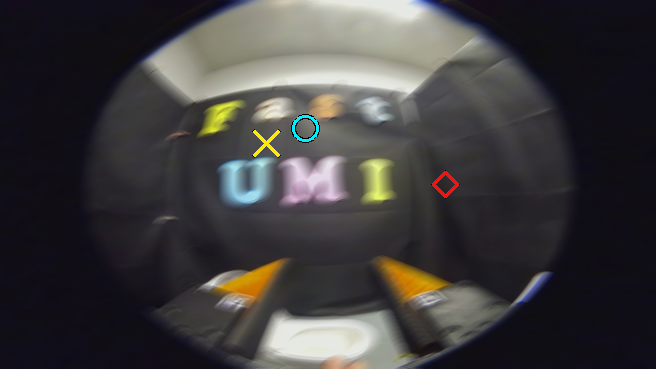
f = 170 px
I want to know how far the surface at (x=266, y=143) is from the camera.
roughly 102 centimeters

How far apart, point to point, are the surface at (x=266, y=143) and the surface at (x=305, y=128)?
roughly 29 centimeters

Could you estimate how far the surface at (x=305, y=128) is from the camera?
roughly 107 centimeters

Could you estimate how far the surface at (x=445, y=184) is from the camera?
roughly 88 centimeters

